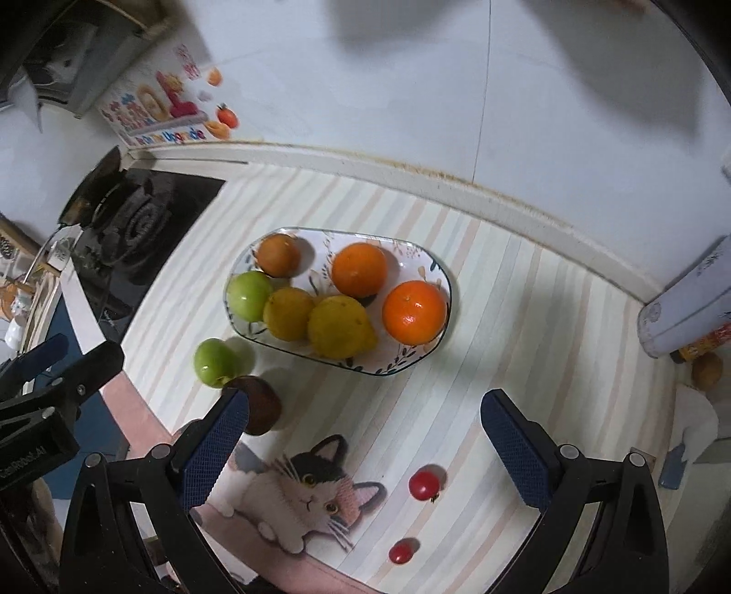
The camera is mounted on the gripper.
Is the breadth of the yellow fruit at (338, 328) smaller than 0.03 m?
no

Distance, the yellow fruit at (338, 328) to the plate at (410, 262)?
approx. 0.119 m

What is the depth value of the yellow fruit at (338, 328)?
approx. 0.247 m

